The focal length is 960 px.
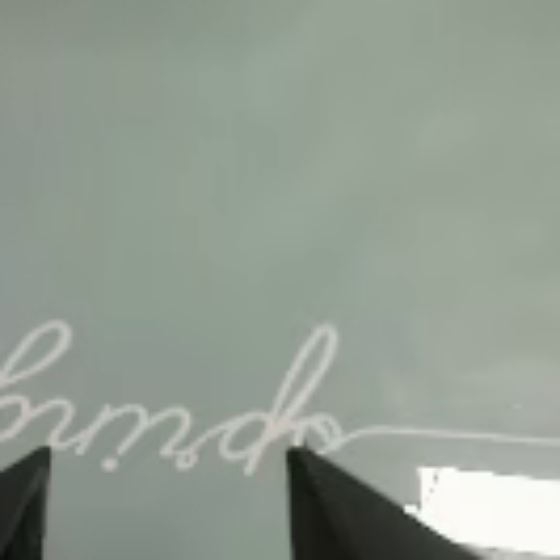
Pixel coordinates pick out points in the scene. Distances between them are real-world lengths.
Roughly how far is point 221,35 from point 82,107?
3.7cm

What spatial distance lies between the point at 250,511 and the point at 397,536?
12.7 cm

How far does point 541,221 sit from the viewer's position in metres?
0.238

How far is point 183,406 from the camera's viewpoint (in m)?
0.260

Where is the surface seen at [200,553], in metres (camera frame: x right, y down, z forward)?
(-0.023, 0.079, 0.278)

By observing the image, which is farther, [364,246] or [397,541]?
[364,246]

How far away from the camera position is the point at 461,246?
24.2 centimetres

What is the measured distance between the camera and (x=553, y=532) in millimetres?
274

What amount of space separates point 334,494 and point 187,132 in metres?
0.100

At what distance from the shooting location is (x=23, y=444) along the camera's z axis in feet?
0.872

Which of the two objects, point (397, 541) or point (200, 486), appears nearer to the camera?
point (397, 541)

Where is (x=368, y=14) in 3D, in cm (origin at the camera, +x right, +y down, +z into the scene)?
(1.9, -5.9, 22.0)

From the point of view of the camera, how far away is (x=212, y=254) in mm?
244

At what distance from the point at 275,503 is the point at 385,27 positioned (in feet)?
0.434

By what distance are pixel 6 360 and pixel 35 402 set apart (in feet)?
0.048

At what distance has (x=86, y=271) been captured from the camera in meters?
0.245

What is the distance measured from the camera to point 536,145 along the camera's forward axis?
0.759ft

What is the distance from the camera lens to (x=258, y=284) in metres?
0.247

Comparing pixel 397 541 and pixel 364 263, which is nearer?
pixel 397 541

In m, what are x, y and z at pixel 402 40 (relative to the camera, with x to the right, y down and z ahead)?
(0.027, -0.054, 0.222)

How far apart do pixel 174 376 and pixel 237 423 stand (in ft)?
0.072
